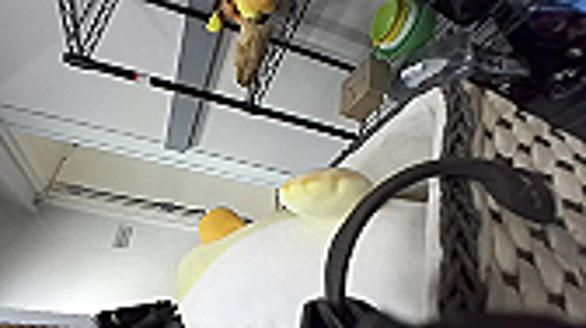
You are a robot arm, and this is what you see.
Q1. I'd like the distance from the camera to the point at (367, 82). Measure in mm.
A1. Around 948 mm.

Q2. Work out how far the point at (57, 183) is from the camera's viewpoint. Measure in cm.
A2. The point at (57, 183) sits about 257.8 cm away.

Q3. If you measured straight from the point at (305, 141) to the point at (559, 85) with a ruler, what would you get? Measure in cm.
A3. roughly 110.5 cm

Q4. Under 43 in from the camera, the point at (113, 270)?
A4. No.

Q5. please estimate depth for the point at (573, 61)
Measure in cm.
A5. Approximately 78.3 cm.

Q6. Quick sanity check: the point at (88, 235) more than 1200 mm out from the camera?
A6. Yes.

